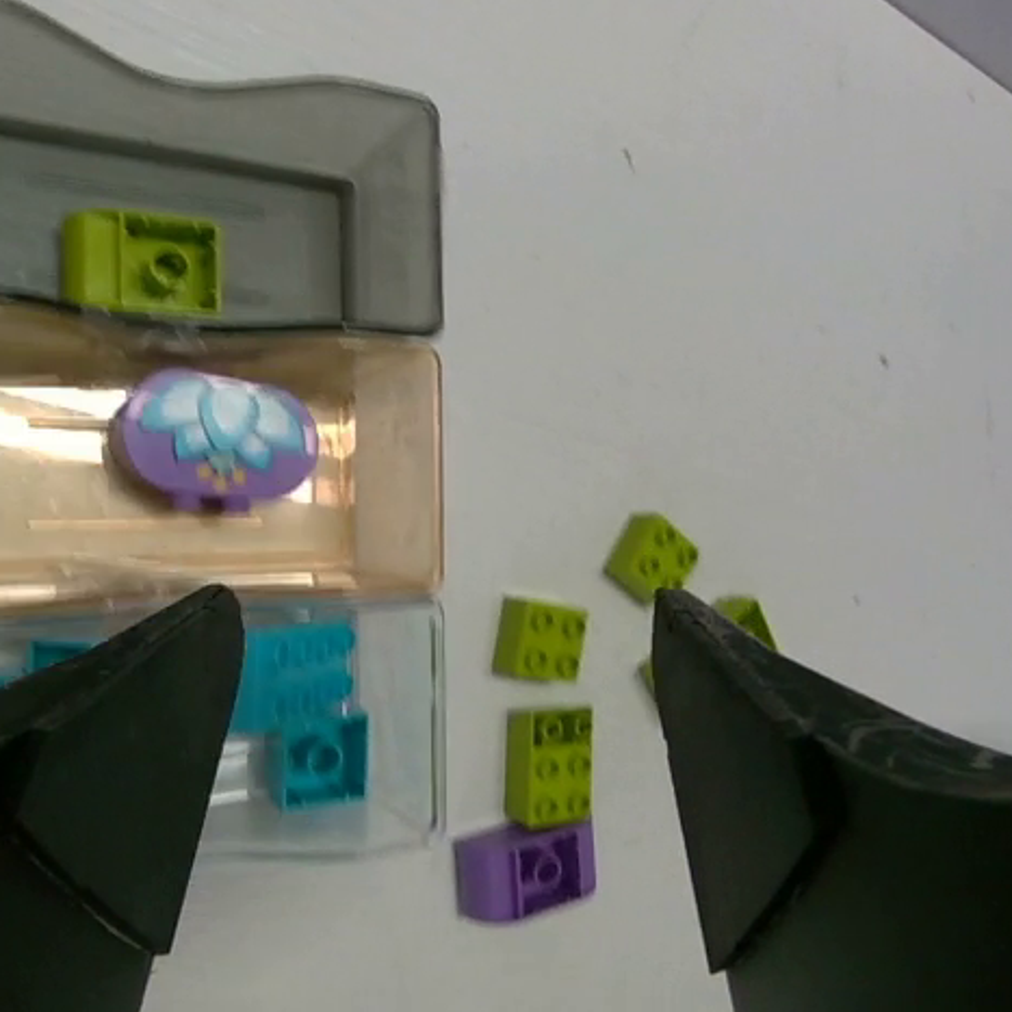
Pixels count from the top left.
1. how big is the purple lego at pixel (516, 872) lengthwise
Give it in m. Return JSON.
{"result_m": 0.058}
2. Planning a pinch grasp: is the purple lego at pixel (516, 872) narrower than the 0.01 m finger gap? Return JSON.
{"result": false}
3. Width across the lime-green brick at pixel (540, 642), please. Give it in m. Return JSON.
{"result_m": 0.037}
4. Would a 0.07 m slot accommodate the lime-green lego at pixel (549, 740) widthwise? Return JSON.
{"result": true}
